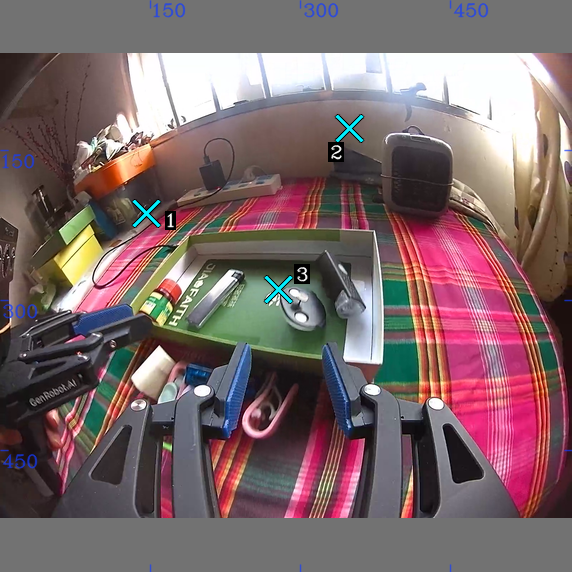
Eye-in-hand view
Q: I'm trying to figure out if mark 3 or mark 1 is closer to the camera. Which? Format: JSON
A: {"result": "mark 3"}
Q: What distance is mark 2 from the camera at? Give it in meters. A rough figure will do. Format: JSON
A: {"result_m": 0.36}
